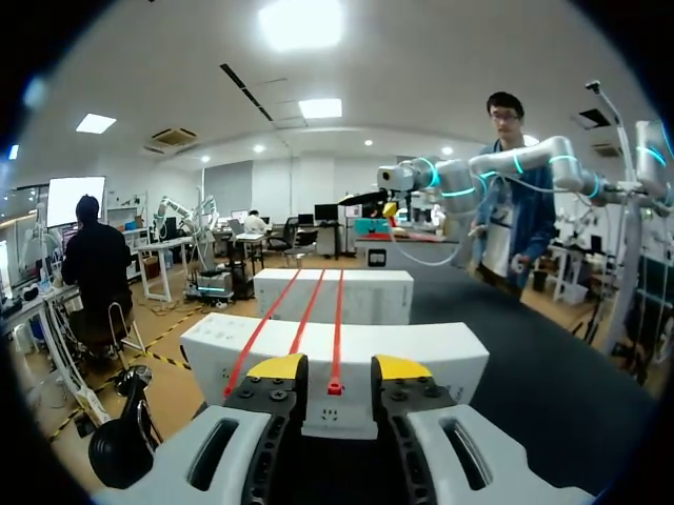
The camera sees pixel x=339, y=325 at a depth of 0.20 m.
The camera sees pixel x=309, y=364 at a depth of 0.15 m.
The camera sees pixel x=350, y=149 at a depth of 4.67 m.
The camera sees pixel x=463, y=320 at a depth of 0.43 m.
The camera sees pixel x=323, y=230 at a depth of 5.08 m.
The camera sees pixel x=350, y=163 at a depth of 4.91 m.
Measured from the camera, pixel x=215, y=296 is 2.31 m away.
As the crow flies, pixel x=339, y=325 to pixel x=215, y=296 is 2.60 m.
